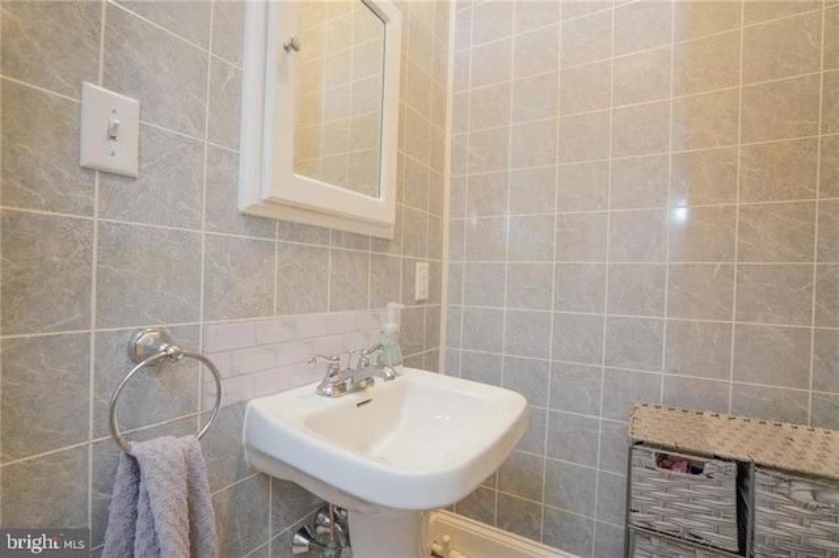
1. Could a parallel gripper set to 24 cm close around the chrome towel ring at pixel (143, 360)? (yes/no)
yes
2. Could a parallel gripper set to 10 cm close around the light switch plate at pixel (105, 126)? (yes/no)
yes
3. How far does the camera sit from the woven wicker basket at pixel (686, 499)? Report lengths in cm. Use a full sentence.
In camera coordinates, the woven wicker basket at pixel (686, 499) has a depth of 94.0 cm.
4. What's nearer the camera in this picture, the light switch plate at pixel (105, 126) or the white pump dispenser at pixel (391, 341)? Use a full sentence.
The light switch plate at pixel (105, 126) and the white pump dispenser at pixel (391, 341) differ in depth, and the closer of them is the light switch plate.
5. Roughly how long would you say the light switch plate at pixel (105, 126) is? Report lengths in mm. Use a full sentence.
The estimate for the length of the light switch plate at pixel (105, 126) is 118 mm.
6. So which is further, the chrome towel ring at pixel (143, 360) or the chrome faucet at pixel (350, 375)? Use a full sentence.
Measured from the camera, the farther of the chrome towel ring at pixel (143, 360) and the chrome faucet at pixel (350, 375) is the chrome faucet.
